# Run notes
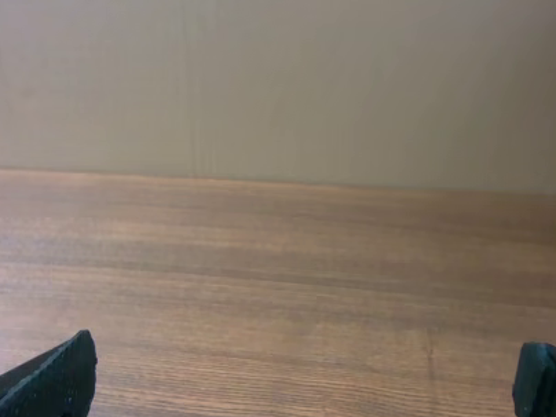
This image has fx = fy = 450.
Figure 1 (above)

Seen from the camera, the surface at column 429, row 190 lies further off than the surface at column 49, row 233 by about 80 millimetres.
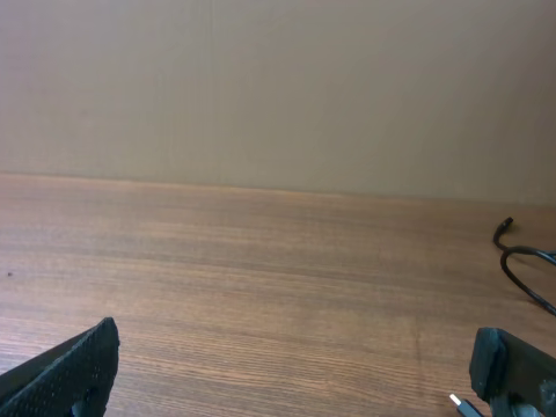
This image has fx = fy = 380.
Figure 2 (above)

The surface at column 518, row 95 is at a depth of 503 millimetres.
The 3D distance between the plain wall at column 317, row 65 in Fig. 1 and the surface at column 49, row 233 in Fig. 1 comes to 372 millimetres.
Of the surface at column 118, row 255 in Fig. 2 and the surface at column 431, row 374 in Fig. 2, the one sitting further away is the surface at column 118, row 255 in Fig. 2.
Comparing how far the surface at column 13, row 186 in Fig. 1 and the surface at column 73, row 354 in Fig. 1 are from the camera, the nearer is the surface at column 73, row 354 in Fig. 1.
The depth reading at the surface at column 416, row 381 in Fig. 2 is 293 millimetres.
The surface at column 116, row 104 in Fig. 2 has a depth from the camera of 632 millimetres.
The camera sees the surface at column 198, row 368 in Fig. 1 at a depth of 339 millimetres.
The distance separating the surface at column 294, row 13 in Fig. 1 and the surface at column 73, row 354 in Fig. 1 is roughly 522 millimetres.
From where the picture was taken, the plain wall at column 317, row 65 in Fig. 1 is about 560 millimetres away.
